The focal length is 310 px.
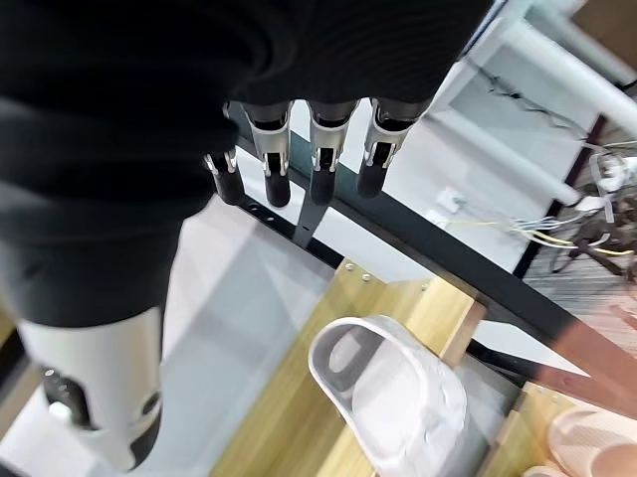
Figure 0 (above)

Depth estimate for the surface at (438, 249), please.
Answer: 25.8 centimetres
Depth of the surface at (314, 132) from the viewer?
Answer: 14.2 centimetres
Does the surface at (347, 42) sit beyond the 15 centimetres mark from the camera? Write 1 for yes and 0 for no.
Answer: 0
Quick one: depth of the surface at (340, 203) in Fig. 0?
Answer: 26.1 centimetres
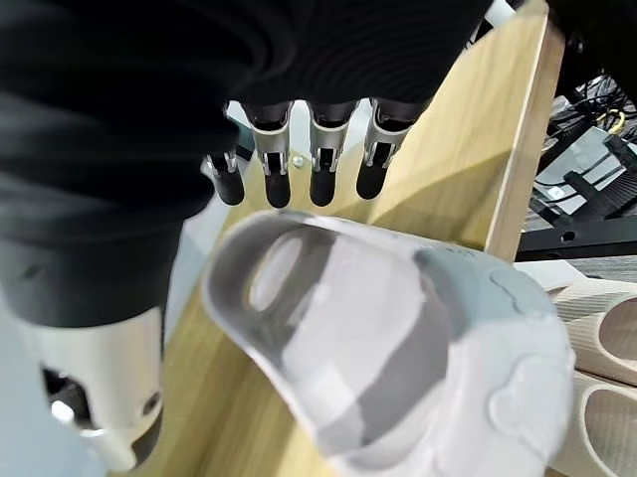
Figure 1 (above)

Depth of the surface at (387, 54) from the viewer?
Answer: 6.7 centimetres
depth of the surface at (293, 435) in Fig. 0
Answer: 55.5 centimetres
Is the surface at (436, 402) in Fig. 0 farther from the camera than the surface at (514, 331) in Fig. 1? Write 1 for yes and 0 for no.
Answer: 1
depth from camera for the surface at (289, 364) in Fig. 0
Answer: 58.5 centimetres
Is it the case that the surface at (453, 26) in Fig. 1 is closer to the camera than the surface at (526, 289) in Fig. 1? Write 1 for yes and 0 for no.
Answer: 1
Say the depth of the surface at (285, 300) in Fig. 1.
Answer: 18.4 centimetres
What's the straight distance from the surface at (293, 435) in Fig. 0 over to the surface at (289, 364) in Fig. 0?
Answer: 11.9 centimetres
